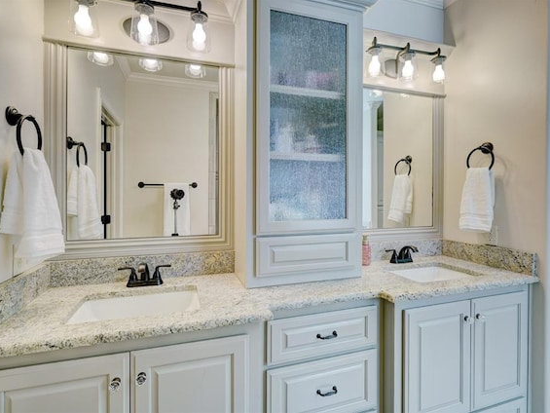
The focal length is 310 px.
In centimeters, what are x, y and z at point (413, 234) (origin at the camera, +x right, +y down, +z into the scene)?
(99, 20, 221)

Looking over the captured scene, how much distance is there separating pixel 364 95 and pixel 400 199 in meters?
0.76

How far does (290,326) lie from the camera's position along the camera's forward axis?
1.29m

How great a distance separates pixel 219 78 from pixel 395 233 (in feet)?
5.06

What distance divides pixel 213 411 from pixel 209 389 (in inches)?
3.4

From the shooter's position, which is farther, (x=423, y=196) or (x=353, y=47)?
(x=423, y=196)

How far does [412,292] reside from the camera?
4.57 ft

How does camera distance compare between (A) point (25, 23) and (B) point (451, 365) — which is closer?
(A) point (25, 23)

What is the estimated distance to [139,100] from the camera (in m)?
1.58

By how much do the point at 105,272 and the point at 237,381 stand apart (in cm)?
87

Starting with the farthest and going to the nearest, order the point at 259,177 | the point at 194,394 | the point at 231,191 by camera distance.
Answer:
the point at 231,191, the point at 259,177, the point at 194,394

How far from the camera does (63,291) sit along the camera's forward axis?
140 cm

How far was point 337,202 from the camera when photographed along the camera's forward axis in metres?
1.60

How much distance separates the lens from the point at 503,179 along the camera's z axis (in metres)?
1.84

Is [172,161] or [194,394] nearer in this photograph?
[194,394]

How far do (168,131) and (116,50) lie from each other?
18.5 inches

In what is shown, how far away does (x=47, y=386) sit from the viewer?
951 millimetres

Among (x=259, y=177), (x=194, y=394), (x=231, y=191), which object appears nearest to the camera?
(x=194, y=394)

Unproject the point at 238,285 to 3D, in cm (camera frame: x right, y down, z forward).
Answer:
(-18, 39, 150)

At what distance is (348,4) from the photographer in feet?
5.14

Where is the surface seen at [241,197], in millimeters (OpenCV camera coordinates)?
(-166, -46, 1523)

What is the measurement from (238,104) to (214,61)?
29 centimetres

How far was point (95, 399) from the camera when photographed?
99 centimetres
